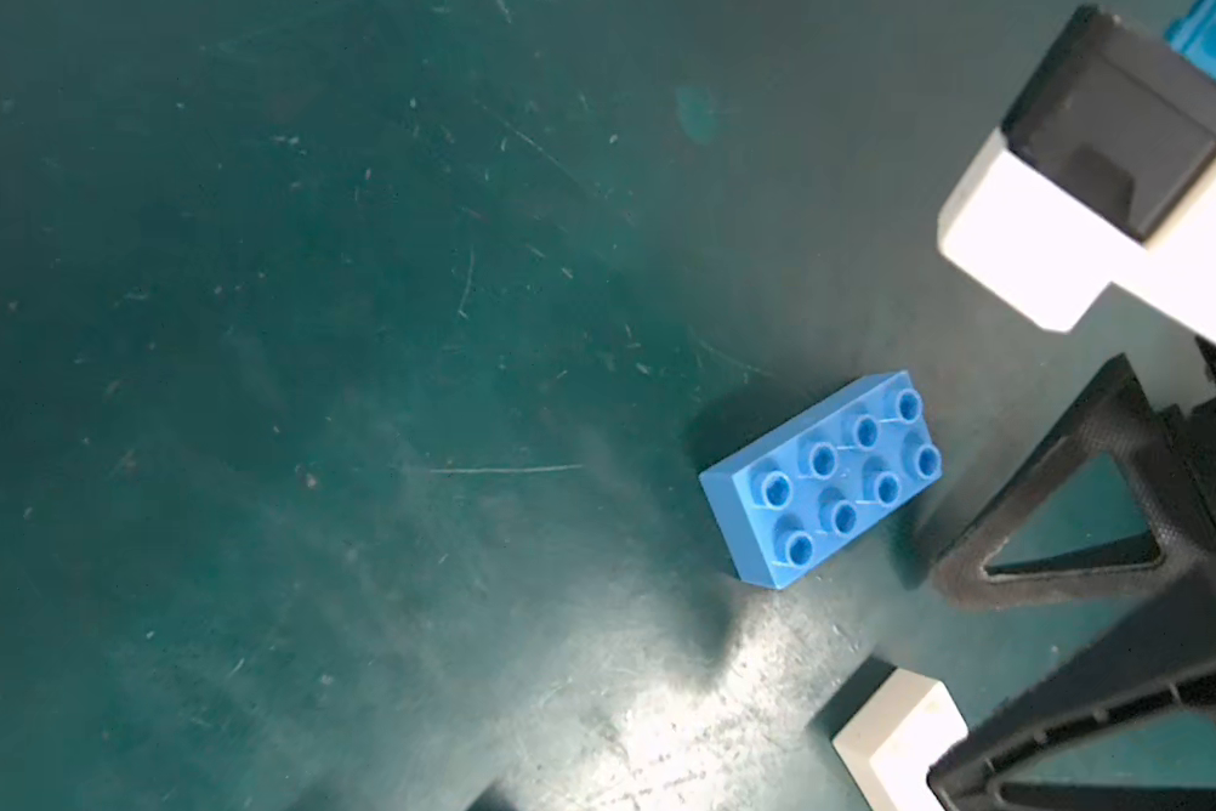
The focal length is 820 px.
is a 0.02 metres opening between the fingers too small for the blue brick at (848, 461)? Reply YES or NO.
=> YES
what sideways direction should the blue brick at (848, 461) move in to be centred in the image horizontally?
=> left
